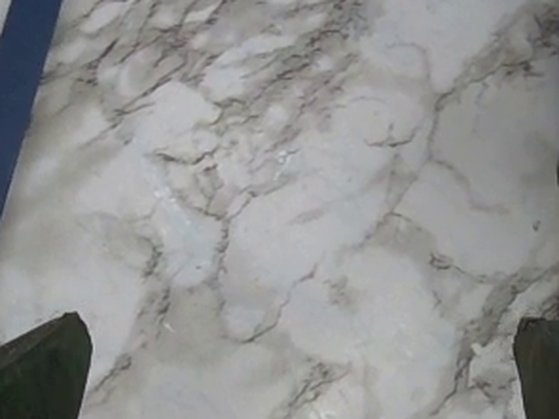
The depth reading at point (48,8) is 357 millimeters.
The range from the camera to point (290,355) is 362 millimeters.
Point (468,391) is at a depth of 387 millimeters.
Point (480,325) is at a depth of 397 millimeters.
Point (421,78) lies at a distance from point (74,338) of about 312 millimeters.
